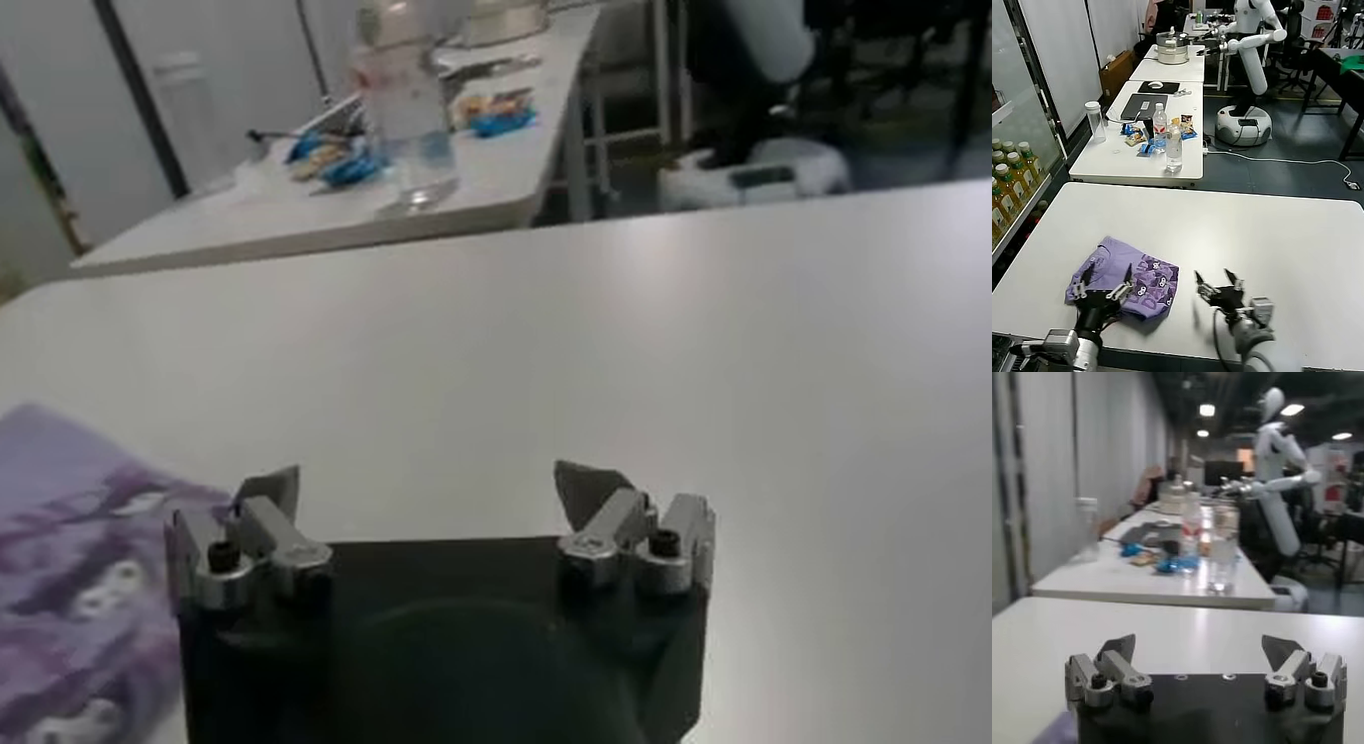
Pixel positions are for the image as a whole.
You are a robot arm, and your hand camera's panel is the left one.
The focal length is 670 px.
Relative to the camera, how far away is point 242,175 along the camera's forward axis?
42.70 inches

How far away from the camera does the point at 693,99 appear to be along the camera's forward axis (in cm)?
354.0

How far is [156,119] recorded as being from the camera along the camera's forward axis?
1.978m

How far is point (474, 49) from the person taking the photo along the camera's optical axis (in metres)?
2.089

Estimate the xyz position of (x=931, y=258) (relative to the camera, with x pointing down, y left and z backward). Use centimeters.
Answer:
(-6.9, -26.2, -42.2)

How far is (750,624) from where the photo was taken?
0.771 feet

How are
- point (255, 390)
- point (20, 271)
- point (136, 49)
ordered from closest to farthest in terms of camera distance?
point (255, 390) → point (20, 271) → point (136, 49)

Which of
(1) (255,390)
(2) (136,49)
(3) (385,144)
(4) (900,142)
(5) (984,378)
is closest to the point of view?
(5) (984,378)

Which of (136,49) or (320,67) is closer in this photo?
(136,49)

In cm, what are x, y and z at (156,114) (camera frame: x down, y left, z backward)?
(-79.1, 104.3, -197.9)

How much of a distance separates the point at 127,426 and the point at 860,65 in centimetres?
403.5

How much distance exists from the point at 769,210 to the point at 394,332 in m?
0.299

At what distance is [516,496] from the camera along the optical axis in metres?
0.308

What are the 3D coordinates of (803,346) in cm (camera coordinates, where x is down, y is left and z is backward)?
(-1.3, -16.2, -36.8)

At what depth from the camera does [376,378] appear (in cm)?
42.0

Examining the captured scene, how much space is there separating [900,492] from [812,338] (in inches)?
4.69

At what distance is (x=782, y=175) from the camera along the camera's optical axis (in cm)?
211.9

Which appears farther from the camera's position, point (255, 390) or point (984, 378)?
point (255, 390)

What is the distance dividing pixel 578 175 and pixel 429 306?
4.684ft

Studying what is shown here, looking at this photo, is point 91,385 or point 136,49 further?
point 136,49

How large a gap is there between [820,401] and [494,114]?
78.7 centimetres

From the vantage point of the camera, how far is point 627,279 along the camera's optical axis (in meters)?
0.471

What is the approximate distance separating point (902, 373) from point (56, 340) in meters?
0.644
